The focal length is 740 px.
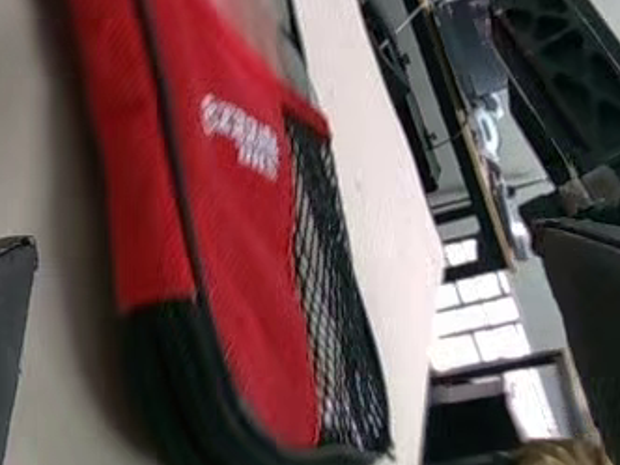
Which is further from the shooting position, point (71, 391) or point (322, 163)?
point (322, 163)

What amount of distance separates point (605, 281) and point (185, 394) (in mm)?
82

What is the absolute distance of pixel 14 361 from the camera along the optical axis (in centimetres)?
9.4

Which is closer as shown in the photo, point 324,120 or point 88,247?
point 88,247

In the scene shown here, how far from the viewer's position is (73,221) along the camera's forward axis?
15.0 centimetres

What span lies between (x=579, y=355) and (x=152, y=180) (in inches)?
3.28

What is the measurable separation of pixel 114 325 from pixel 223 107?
2.42 inches

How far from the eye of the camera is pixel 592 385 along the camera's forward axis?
0.097m

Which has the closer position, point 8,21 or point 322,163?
point 8,21

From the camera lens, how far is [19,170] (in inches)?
5.42

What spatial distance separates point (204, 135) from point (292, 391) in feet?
0.215

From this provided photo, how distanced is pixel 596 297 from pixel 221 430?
0.261ft

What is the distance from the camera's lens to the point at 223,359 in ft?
0.479

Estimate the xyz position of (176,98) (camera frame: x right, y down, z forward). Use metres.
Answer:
(-0.029, -0.029, 0.155)

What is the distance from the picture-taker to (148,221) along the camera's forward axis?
144mm

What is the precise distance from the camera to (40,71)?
0.153m

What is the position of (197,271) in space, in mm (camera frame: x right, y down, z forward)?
(-22, 8, 146)

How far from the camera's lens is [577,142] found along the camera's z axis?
211mm

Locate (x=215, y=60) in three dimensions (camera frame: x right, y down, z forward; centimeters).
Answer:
(-2.4, -4.4, 18.6)

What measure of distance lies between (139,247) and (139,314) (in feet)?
0.043

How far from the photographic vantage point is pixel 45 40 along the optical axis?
15.8 cm
